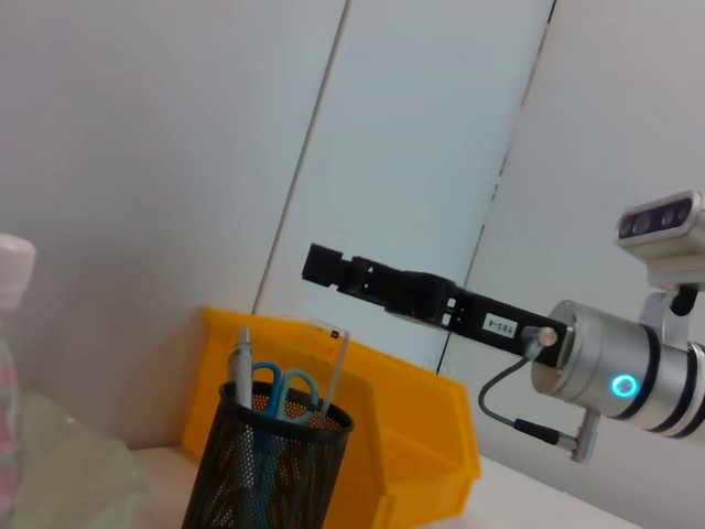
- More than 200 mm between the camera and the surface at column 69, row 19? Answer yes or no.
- Yes.
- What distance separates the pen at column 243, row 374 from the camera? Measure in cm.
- 39.8 cm.
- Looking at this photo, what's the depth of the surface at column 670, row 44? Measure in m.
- 0.825 m.
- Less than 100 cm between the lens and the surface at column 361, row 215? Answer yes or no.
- Yes.
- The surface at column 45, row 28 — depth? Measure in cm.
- 41.2 cm.
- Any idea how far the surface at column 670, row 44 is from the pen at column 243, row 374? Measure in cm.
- 70.8 cm.
